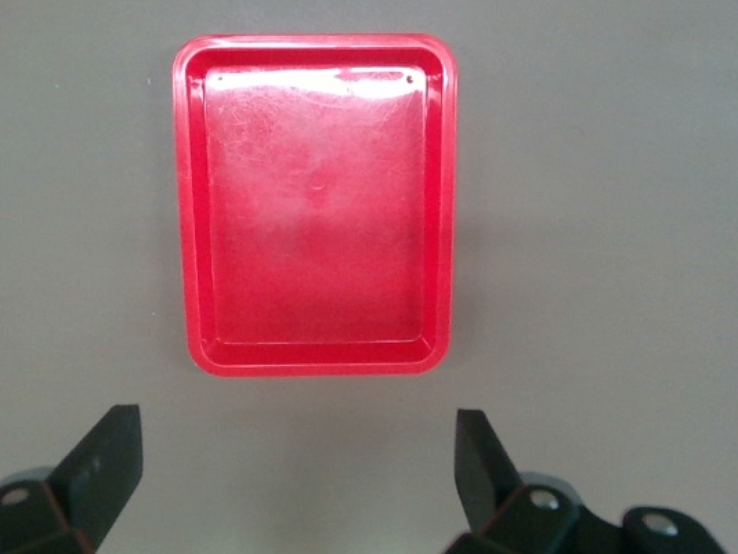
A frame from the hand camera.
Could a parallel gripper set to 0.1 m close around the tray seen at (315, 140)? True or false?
false
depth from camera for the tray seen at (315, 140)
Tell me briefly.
It's about 0.532 m away.
